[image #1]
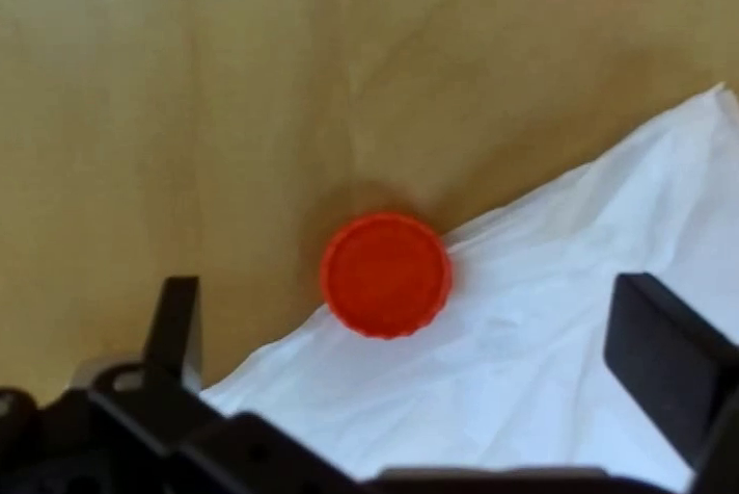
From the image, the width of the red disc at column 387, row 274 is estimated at 3.2 centimeters.
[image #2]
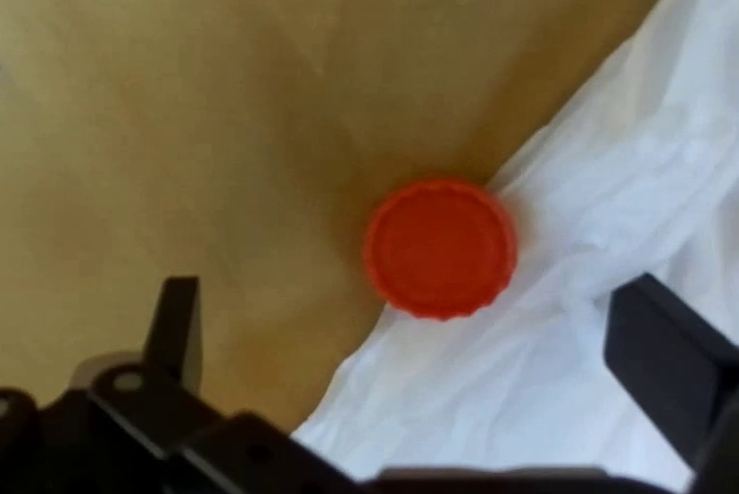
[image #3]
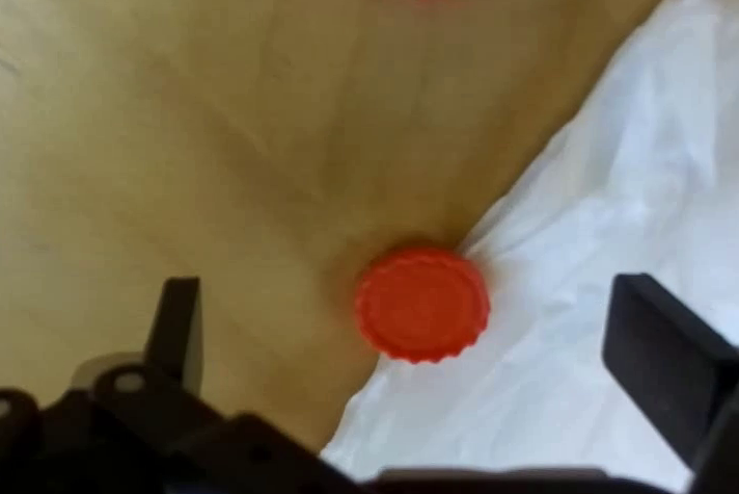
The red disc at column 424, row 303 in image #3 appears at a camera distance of 18.3 centimeters.
